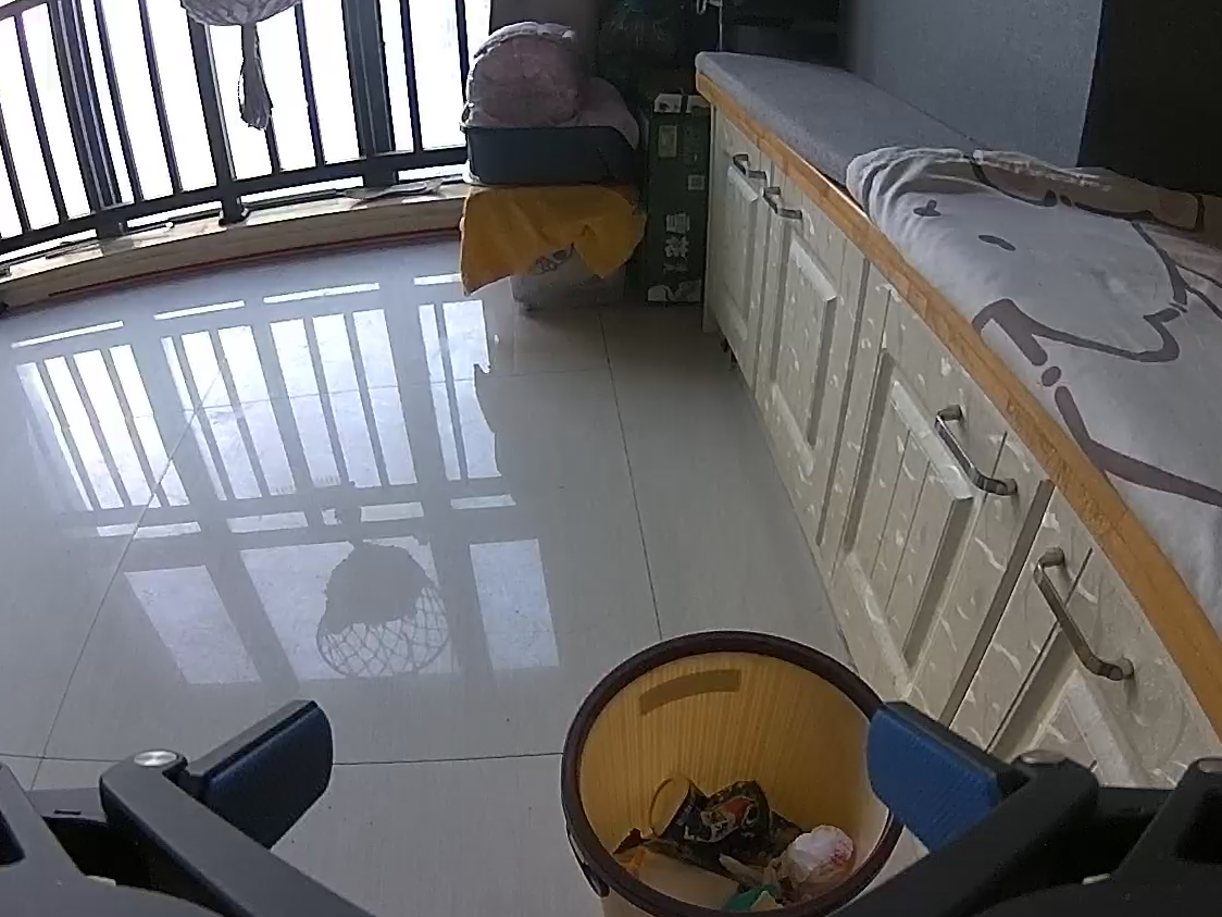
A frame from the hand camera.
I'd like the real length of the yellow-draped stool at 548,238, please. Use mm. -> 334 mm
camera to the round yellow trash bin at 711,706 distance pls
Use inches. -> 26.3 in
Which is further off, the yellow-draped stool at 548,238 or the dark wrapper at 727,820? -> the yellow-draped stool
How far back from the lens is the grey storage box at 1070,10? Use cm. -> 57.5 cm
